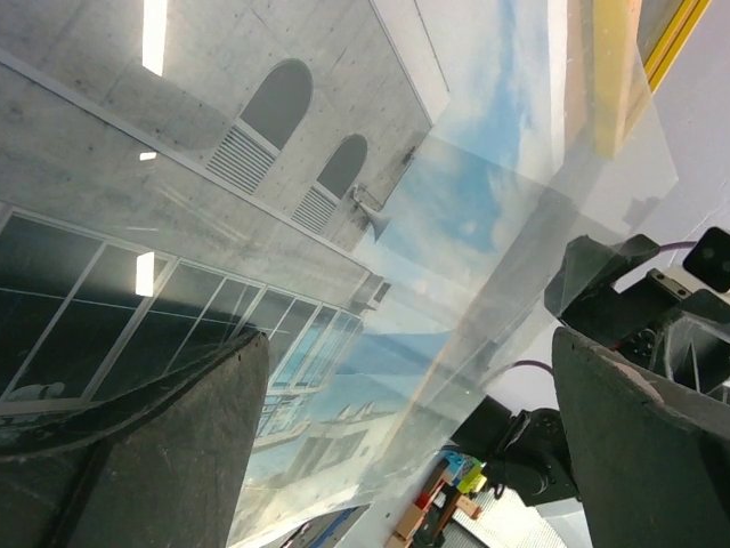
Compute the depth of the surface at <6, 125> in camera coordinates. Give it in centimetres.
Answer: 7.2 centimetres
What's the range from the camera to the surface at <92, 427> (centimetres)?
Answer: 8.2 centimetres
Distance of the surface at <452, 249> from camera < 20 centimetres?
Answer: no
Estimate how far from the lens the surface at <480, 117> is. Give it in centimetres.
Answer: 19.7 centimetres
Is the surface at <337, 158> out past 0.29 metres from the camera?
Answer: no
